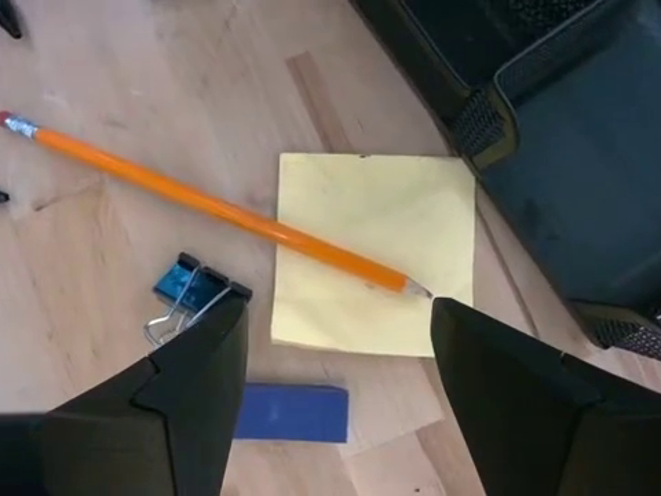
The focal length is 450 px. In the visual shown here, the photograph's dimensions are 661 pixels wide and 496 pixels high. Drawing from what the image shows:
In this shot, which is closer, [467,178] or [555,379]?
[555,379]

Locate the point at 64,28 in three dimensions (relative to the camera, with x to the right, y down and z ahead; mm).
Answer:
(-113, -93, 181)

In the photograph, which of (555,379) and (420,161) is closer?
(555,379)

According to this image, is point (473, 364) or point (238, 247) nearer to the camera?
point (473, 364)

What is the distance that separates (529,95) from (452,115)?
0.133ft

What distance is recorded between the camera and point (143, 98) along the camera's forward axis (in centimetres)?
18.0

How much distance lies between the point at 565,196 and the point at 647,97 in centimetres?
5.0

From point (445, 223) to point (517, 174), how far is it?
34 millimetres

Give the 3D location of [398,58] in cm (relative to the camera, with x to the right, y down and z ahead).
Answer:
(2.6, -7.2, 17.0)

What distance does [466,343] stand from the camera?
3.52 inches

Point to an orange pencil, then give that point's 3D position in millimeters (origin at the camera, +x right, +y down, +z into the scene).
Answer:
(200, 207), at (-51, -16, 173)

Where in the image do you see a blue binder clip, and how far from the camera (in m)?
[192,295], 0.168 m

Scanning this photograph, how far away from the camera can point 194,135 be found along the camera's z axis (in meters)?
0.180

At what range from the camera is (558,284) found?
0.174 m

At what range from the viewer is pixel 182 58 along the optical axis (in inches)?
7.11

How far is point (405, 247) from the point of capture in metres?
0.176

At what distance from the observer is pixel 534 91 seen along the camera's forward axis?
178 millimetres

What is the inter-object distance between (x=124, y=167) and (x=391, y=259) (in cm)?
11.2

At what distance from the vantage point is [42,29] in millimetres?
181
